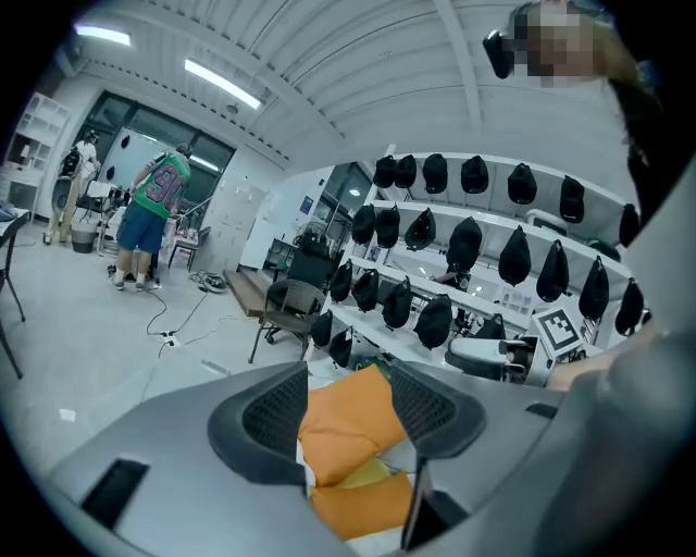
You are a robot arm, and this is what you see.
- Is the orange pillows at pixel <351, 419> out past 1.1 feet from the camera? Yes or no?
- Yes.
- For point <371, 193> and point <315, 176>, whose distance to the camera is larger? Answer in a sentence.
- Between point <371, 193> and point <315, 176>, the greater distance from the camera belongs to point <315, 176>.
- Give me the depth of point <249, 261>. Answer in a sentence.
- In this image, the depth of point <249, 261> is roughly 10 feet.
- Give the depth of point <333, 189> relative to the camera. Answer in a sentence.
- Point <333, 189> is at a depth of 16 feet.
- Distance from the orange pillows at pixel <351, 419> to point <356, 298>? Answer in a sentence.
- The segment joining point <356, 298> and the orange pillows at pixel <351, 419> has a length of 2 feet.
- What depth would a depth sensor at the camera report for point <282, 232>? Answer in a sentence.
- Point <282, 232> has a depth from the camera of 12 feet.
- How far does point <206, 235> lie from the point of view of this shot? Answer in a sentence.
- The z-distance from the camera to point <206, 235> is 7 feet.
